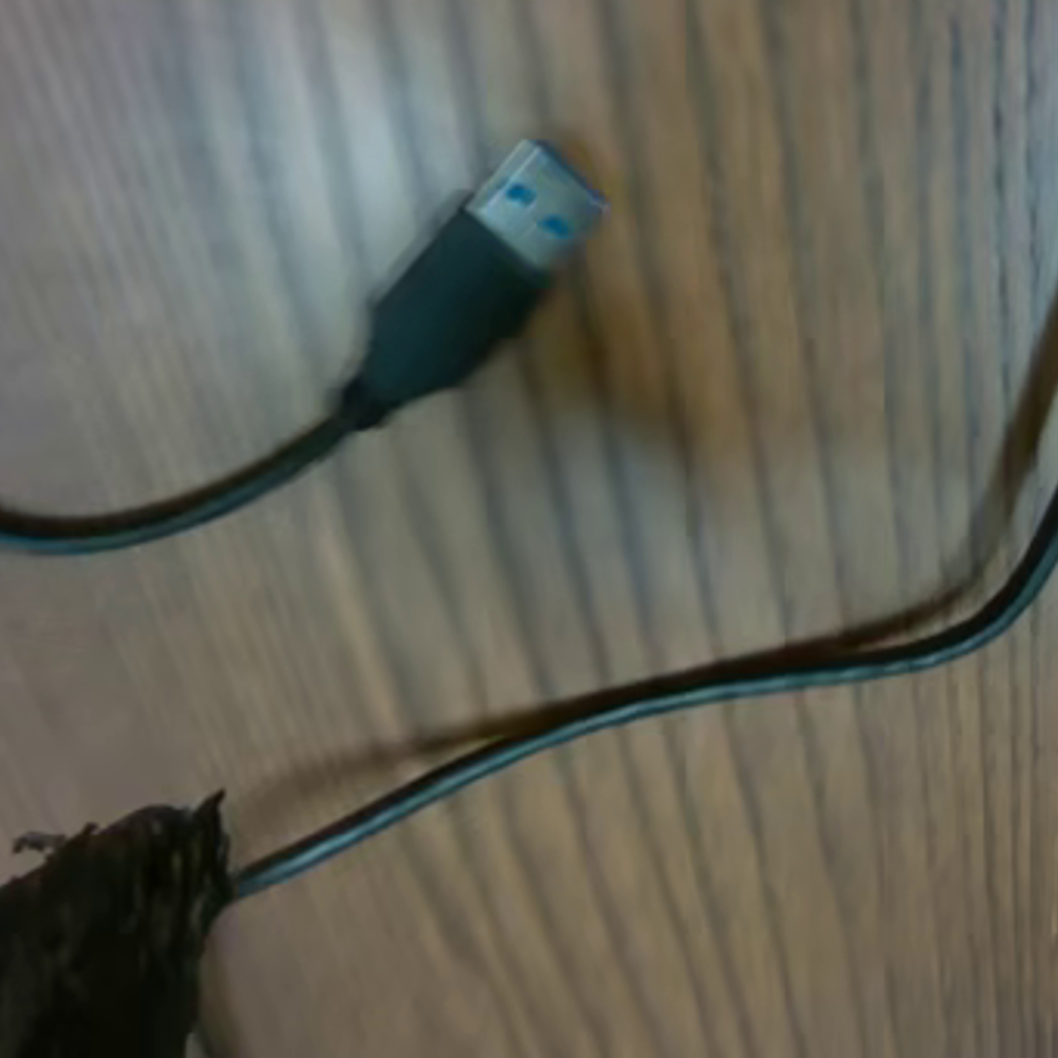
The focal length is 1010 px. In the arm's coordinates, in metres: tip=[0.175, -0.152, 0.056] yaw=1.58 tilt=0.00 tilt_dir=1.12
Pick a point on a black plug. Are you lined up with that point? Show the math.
Black plug: at (460, 299)
Where the gripper would land: (677, 541)
Offset right in the image ~ -0.029 m
Offset up in the image ~ 0.039 m
Image right, in the arm's axes = (cos(yaw), sin(yaw)) = (cos(1.58), sin(1.58)) = (-0.009, 1.000)
Image up, in the arm's axes = (-sin(yaw), cos(yaw)) = (-1.000, -0.009)
Move = offset right * image right + offset up * image up = -0.029 * (-0.009, 1.000) + 0.039 * (-1.000, -0.009) = (-0.039, -0.029) m
Target = tip + move = (0.175, -0.152) + (-0.039, -0.029) = (0.136, -0.181) m
Distance to move = sqrt((-0.039)**2 + (-0.029)**2) = 0.049 m
Lined up (within 0.02 m)? 0.049 >= 0.02, so no
